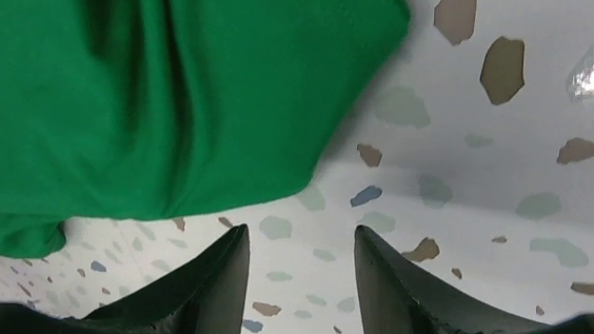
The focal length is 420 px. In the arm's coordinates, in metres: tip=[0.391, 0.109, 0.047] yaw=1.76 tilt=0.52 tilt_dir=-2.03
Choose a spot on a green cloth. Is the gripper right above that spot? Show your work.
Green cloth: at (156, 73)
Spot straight below the gripper: (333, 189)
Offset right in the image: about -0.062 m
Offset up in the image: about 0.049 m
Image right, in the arm's axes = (cos(yaw), sin(yaw)) = (cos(1.76), sin(1.76)) = (-0.188, 0.982)
Image up, in the arm's axes = (-sin(yaw), cos(yaw)) = (-0.982, -0.188)
Move = offset right * image right + offset up * image up = -0.062 * (-0.188, 0.982) + 0.049 * (-0.982, -0.188) = (-0.036, -0.070) m
New position = tip + move = (0.391, 0.109) + (-0.036, -0.070) = (0.355, 0.039) m
Length of the move = sqrt((-0.036)^2 + (-0.070)^2) = 0.079 m
Lined up (within 0.02 m)? 0.079 >= 0.02, so no
